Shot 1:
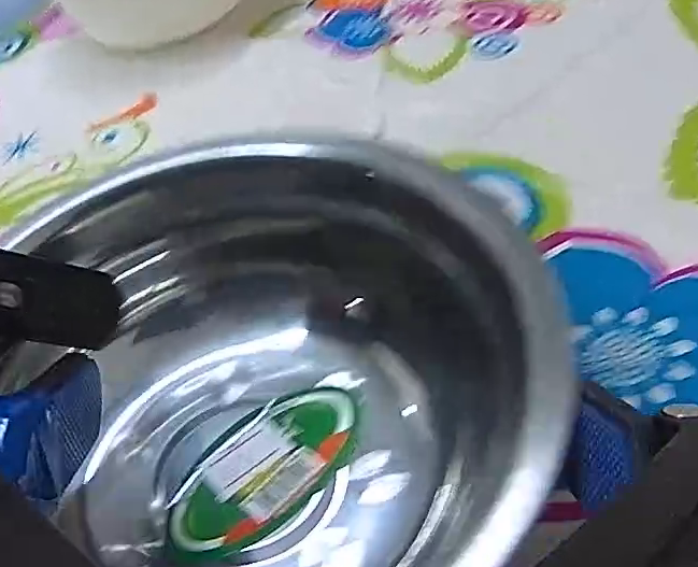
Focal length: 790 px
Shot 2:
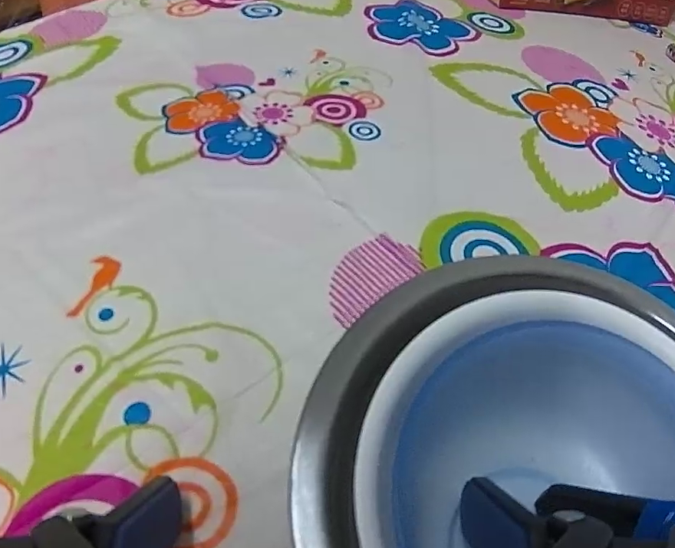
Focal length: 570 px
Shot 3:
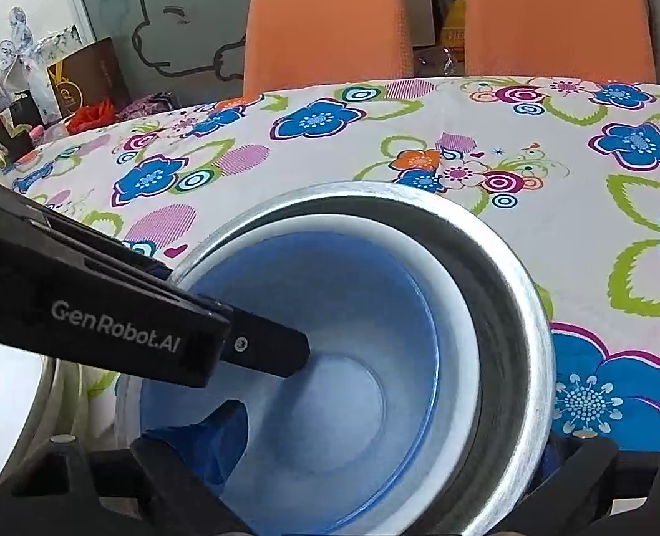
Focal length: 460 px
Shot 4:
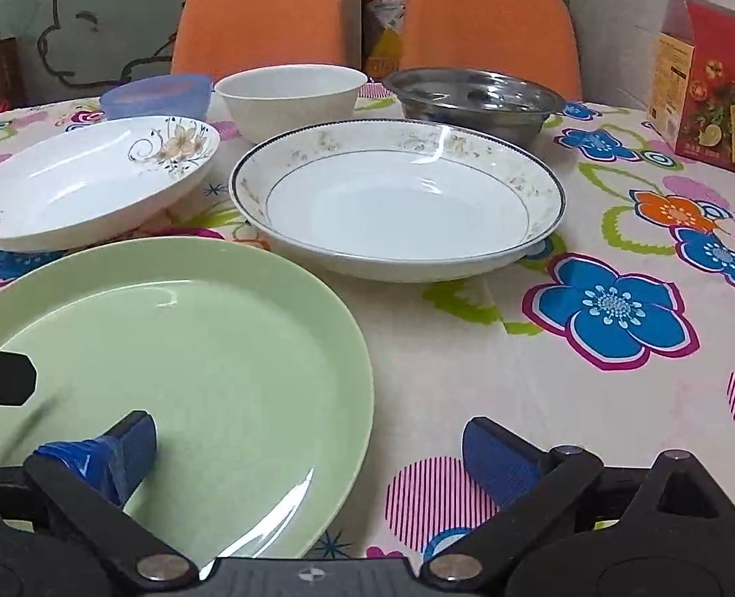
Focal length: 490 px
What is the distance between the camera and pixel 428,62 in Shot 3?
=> 1.06 metres
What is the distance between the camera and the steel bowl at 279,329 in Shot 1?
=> 0.17 metres
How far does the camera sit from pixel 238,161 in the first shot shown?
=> 0.17 metres
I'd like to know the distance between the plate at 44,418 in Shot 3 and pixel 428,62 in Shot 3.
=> 1.11 metres
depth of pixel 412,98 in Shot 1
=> 0.28 metres
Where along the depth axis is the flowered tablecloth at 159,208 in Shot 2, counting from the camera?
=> 0.23 metres
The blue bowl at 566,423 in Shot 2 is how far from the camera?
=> 0.16 metres
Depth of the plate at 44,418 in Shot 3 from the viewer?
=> 0.18 metres
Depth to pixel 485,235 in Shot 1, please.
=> 0.15 metres
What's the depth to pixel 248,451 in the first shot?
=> 0.16 metres
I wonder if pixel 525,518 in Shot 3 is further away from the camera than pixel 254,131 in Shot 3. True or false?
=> false
